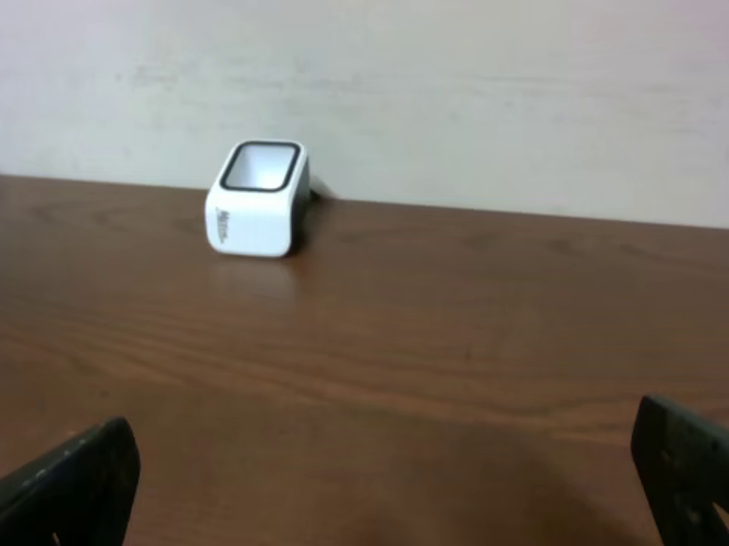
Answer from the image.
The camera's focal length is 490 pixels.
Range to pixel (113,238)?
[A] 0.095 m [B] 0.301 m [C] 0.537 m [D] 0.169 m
C
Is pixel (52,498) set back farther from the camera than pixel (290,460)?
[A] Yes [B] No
B
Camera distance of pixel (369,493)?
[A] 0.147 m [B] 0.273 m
B
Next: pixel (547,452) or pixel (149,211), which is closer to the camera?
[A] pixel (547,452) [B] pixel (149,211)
A
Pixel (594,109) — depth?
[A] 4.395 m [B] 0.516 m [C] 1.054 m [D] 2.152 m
B
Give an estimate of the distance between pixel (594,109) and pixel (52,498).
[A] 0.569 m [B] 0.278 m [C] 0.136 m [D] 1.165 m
A
